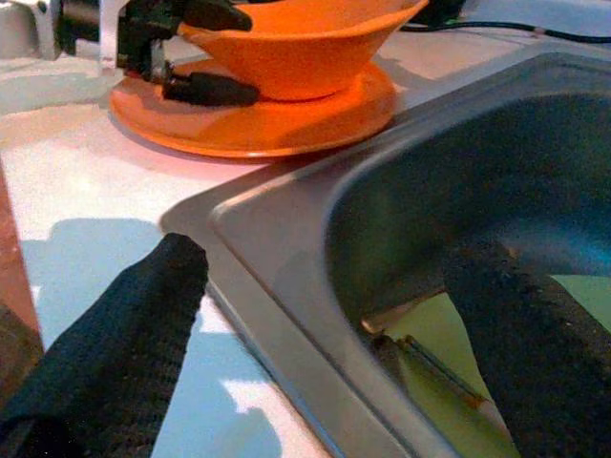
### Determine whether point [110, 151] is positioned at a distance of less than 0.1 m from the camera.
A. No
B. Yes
A. No

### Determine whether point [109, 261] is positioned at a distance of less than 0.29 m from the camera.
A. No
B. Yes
B. Yes

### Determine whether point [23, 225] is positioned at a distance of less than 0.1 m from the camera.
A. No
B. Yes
A. No

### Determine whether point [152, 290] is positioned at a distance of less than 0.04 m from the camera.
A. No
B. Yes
A. No

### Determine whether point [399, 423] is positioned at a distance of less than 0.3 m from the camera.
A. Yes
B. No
A. Yes

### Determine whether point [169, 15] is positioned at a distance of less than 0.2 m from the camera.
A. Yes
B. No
B. No

